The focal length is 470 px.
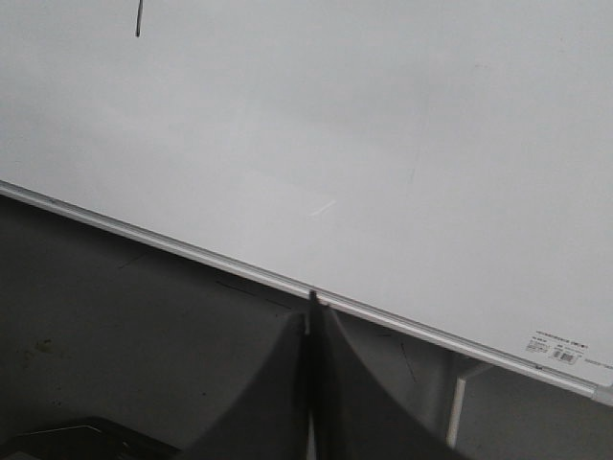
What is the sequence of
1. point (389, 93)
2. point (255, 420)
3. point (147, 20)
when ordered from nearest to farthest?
point (255, 420)
point (389, 93)
point (147, 20)

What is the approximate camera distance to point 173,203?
1.562ft

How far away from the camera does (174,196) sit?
47.2cm

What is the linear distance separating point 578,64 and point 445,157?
108 mm

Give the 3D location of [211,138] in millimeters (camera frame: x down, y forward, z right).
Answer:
(-74, 431, -84)

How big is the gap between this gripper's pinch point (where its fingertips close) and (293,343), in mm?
24

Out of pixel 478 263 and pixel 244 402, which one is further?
pixel 478 263

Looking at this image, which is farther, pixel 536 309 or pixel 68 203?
pixel 68 203

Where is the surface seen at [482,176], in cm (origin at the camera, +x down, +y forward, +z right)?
(-3.4, 38.2, 14.4)

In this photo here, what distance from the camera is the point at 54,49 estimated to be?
430mm

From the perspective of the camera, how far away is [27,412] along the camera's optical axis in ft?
3.444

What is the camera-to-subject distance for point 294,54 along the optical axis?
37.5 centimetres

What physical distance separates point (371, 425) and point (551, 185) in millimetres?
358

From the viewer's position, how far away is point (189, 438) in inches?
41.24

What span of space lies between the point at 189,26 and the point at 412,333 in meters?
0.346

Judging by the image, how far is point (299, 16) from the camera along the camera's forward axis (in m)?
0.361

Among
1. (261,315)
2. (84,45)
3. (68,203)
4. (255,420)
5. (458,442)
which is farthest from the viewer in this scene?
(261,315)

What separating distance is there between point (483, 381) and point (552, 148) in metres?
0.870

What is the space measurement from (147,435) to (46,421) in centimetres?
22.4

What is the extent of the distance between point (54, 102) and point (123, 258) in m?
0.824

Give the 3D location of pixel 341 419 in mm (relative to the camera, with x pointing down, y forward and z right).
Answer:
(30, 71, 6)

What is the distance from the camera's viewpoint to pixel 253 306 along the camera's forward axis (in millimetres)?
1183

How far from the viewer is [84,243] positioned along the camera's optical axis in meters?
1.232

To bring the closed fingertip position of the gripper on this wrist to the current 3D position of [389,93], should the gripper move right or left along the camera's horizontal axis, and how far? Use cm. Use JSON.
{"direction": "right", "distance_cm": 6.4}

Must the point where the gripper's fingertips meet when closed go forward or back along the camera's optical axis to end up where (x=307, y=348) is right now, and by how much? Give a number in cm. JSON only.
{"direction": "back", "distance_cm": 2.2}

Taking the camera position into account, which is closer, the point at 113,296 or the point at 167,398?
the point at 167,398

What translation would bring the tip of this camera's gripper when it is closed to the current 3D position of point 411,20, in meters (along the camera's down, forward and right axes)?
(-0.174, 0.225, 0.074)
